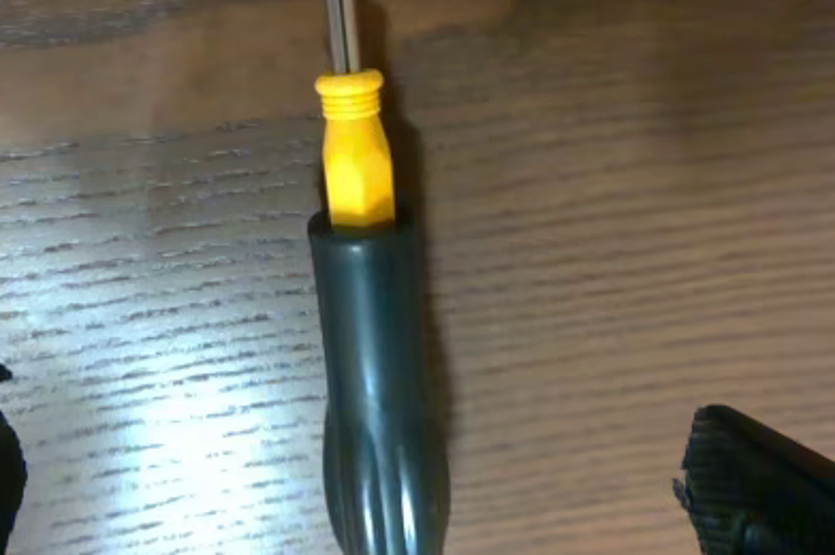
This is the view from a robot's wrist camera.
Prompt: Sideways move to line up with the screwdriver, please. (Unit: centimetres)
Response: right: 0.6

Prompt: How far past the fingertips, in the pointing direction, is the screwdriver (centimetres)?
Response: 2.0

